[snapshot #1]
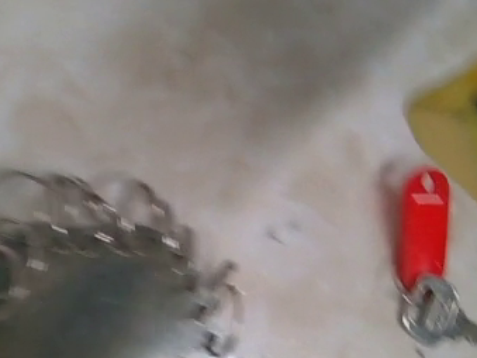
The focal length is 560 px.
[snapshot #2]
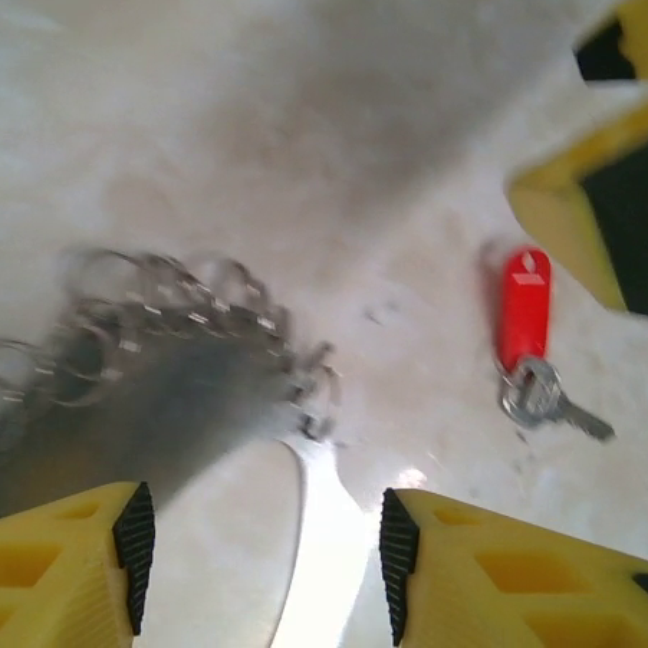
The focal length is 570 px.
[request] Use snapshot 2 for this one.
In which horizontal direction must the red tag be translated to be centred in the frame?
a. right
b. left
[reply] b
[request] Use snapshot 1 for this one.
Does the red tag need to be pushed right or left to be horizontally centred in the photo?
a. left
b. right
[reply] a
